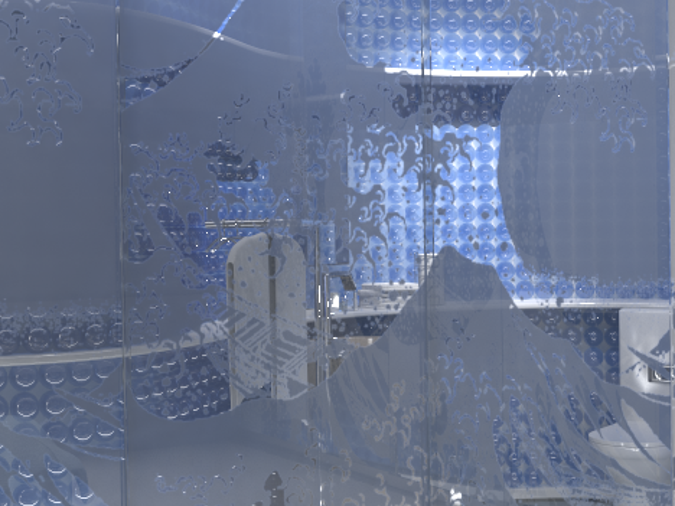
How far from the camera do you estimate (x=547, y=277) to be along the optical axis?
4.46 meters

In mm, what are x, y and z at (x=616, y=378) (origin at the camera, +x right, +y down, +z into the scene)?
(983, 445, 4630)

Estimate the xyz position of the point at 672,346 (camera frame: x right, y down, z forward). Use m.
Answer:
(1.20, 0.34, 4.70)

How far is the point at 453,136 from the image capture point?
425 centimetres

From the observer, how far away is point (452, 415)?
425 centimetres

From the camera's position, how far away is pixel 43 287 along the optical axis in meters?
3.57

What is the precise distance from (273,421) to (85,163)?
0.98 m

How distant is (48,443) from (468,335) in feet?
4.79

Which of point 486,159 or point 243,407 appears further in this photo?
point 486,159

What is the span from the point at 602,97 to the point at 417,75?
2.51 feet

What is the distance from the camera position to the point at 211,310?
12.5ft

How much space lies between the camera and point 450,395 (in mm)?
4251

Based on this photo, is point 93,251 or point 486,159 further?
point 486,159

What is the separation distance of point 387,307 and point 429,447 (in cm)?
48

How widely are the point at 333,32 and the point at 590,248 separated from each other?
124cm

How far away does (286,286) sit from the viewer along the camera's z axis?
3.95 meters

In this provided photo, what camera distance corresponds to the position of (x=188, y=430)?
3.78 m

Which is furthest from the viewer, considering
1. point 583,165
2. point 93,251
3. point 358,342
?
point 583,165

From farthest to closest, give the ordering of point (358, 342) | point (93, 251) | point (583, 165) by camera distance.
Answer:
1. point (583, 165)
2. point (358, 342)
3. point (93, 251)

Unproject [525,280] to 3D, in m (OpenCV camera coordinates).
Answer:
(0.63, 0.09, 4.41)

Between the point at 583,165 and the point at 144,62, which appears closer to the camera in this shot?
the point at 144,62

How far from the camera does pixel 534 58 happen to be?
4422mm

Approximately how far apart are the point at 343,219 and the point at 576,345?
103 cm
